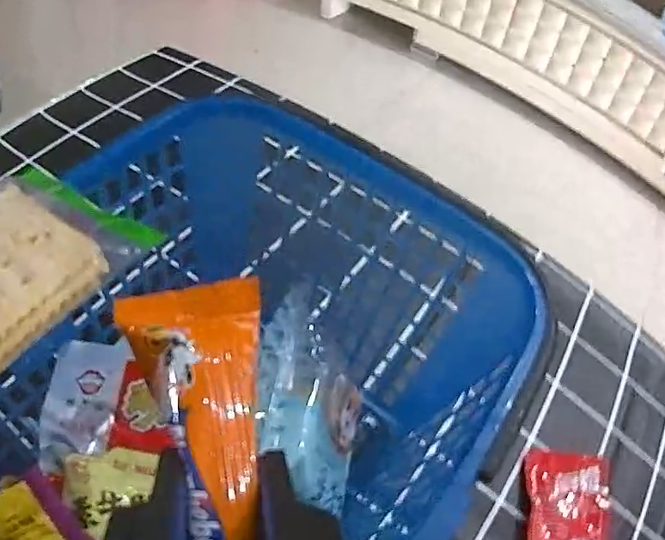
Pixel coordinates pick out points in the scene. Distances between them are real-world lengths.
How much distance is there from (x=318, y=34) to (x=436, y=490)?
1576 millimetres

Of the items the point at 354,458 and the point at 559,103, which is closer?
the point at 354,458

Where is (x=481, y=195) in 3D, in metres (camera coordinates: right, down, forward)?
(0.340, -0.171, 1.153)

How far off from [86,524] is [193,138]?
0.171 metres

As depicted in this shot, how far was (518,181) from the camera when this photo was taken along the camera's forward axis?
3.980ft

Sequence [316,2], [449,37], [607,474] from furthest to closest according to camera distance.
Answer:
[316,2], [449,37], [607,474]

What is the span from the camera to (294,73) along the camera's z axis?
4.391 ft

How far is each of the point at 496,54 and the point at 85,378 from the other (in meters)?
1.469

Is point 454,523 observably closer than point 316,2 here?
Yes

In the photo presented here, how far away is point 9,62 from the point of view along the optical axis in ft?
4.087

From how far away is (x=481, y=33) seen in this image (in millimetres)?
1369

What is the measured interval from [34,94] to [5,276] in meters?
1.308

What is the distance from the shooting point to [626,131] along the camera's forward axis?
1290 millimetres

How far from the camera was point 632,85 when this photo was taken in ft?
3.932

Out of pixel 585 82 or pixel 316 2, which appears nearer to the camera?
pixel 585 82

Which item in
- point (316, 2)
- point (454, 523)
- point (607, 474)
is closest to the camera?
point (454, 523)

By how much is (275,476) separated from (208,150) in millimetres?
169

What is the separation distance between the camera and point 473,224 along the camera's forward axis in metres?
0.199

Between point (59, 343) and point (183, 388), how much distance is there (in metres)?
0.139

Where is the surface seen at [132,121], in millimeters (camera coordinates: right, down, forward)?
(-161, -128, 407)

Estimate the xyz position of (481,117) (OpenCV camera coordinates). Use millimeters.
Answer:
(417, -416, 1360)

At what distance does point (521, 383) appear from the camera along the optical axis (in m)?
0.159

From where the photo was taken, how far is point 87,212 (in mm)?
146
